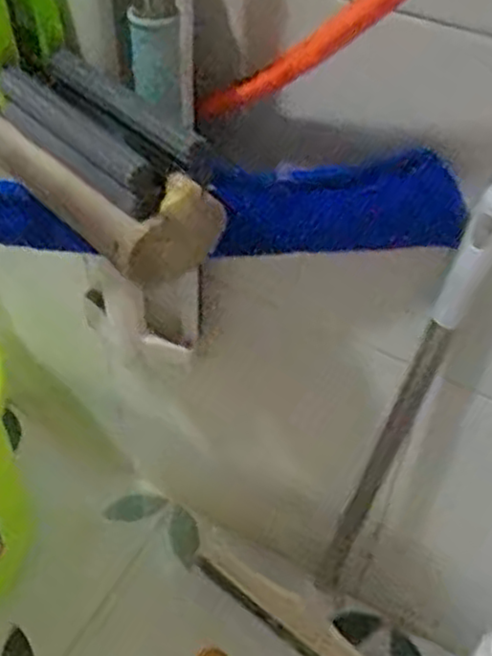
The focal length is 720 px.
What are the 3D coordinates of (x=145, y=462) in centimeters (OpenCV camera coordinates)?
(-12.0, 16.1, 86.8)

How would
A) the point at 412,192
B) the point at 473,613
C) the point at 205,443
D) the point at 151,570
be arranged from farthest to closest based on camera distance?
the point at 151,570
the point at 205,443
the point at 473,613
the point at 412,192

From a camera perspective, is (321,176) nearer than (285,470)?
Yes

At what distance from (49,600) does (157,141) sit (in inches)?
26.74

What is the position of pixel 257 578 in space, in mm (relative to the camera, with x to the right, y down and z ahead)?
(12, 282, 813)

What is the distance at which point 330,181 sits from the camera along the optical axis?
414 mm

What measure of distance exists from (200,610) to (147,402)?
0.256 meters

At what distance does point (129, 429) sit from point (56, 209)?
479mm

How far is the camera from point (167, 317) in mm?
569

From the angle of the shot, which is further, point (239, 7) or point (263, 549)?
point (263, 549)

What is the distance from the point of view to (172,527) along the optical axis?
2.908 ft

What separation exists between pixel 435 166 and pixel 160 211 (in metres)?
0.147

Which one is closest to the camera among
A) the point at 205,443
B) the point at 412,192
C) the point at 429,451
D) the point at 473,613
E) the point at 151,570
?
the point at 412,192

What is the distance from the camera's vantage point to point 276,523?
777mm

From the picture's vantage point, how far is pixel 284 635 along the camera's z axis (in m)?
0.811

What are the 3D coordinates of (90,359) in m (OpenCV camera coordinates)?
(-0.173, 0.035, 0.800)

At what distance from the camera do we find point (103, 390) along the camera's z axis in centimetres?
82.1

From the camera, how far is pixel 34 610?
0.848 m

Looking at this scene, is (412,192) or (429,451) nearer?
(412,192)

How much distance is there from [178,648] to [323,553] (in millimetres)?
218

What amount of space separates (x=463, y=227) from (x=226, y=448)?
1.459ft

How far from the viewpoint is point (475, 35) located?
342 mm

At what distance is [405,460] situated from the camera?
0.649 m
